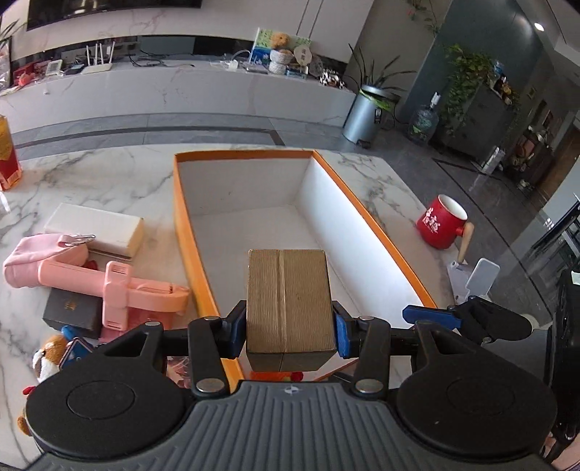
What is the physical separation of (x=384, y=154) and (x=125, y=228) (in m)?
1.856

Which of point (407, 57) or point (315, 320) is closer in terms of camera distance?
point (315, 320)

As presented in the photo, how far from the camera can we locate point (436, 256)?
503mm

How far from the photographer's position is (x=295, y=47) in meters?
1.472

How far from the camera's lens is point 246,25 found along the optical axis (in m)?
1.292

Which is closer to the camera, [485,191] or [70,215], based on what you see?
[70,215]

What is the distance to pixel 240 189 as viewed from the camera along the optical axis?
39.0 cm

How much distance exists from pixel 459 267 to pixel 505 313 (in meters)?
0.353

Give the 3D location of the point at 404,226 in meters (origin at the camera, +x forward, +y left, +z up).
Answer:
(0.539, -0.241, 0.035)

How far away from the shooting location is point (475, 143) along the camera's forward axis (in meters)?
2.422

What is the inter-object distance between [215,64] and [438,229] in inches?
62.63

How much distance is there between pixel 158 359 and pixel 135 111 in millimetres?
1701

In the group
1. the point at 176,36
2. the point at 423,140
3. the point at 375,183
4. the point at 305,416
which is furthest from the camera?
the point at 423,140

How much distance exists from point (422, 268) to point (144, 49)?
1893mm

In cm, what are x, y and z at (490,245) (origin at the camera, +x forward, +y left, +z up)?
(151.1, -138.7, -2.2)

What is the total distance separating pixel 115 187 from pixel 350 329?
0.441m

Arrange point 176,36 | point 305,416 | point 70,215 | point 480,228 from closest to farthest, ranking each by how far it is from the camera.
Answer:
point 305,416 < point 70,215 < point 176,36 < point 480,228

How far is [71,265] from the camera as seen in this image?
21.4 centimetres

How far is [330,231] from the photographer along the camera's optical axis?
0.392 m

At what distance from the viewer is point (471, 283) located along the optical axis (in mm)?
403

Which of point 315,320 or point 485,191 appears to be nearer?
point 315,320

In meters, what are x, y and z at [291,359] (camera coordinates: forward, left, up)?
(0.120, -0.001, -0.055)

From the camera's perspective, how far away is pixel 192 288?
0.279 m
